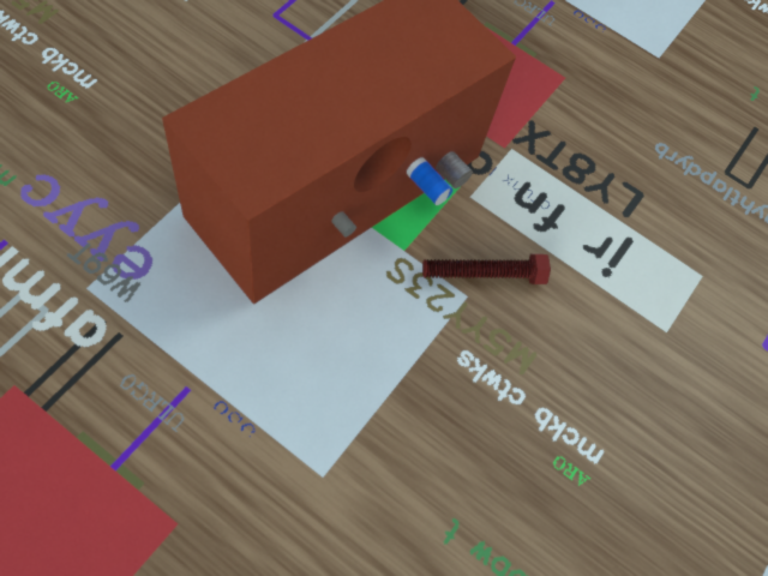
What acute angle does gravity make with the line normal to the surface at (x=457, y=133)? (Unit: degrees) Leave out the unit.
90

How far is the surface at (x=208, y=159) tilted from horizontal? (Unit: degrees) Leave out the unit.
1

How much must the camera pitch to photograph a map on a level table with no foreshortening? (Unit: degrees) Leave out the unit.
27

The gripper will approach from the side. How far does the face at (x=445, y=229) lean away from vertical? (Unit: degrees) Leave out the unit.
90

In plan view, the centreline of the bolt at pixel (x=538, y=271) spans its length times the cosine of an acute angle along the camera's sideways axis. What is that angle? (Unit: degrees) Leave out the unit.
3

